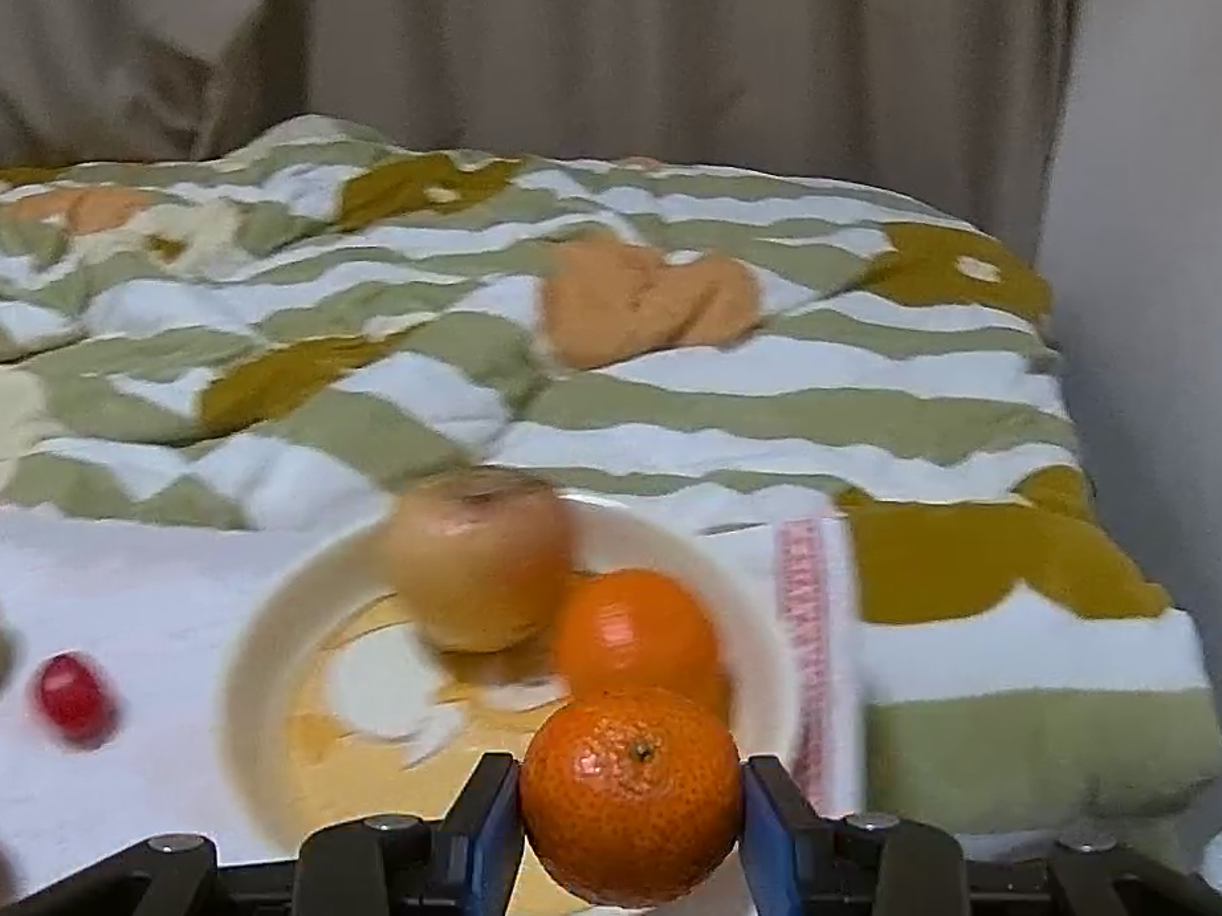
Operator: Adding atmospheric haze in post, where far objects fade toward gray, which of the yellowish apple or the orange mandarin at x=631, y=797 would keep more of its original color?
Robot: The orange mandarin.
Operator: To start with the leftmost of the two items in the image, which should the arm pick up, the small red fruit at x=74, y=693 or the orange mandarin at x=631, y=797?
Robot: The small red fruit.
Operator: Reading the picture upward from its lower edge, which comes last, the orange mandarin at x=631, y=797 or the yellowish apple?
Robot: The yellowish apple.
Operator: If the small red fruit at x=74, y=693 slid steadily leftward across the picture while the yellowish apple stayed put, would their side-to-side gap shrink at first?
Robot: No.
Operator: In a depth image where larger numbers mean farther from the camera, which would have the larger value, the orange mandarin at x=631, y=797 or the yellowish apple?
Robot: The yellowish apple.
